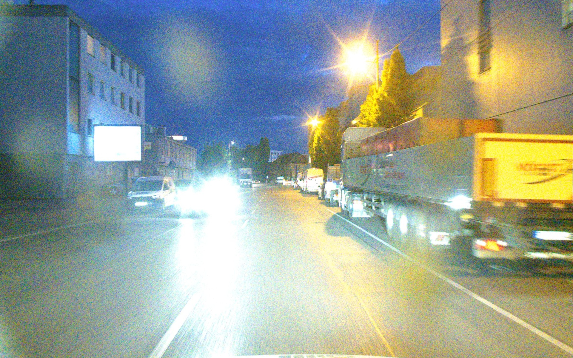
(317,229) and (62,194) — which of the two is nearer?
(317,229)

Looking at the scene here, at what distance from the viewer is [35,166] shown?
33729 mm

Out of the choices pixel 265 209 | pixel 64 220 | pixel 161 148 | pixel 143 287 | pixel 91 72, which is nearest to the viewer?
pixel 143 287

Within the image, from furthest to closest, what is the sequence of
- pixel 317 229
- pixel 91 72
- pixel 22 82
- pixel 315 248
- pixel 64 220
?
pixel 91 72 → pixel 22 82 → pixel 64 220 → pixel 317 229 → pixel 315 248

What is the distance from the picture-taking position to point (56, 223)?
712 inches

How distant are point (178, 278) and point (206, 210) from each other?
46.4 ft

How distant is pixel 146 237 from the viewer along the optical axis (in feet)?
42.4

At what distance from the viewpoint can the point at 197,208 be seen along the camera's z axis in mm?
21491

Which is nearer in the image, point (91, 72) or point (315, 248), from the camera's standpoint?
point (315, 248)

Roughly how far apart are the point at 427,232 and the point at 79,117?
33.2m

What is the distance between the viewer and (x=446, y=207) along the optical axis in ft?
31.2

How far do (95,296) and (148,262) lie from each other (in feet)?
8.23

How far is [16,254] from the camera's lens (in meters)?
10.7

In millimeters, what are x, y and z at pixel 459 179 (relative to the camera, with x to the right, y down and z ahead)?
(2775, 59, 7950)

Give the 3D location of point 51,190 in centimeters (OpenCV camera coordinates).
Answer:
(-1708, 101, 3437)

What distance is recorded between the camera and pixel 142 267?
27.5ft

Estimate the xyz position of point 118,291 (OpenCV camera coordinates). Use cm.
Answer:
(-235, 149, 657)

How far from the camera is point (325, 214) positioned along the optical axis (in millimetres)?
20805

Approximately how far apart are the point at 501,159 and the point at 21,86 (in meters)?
35.5

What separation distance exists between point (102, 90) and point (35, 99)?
8.89 m

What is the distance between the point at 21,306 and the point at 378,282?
4825 millimetres

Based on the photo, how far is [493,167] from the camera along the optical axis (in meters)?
7.13

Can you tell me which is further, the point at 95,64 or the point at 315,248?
the point at 95,64
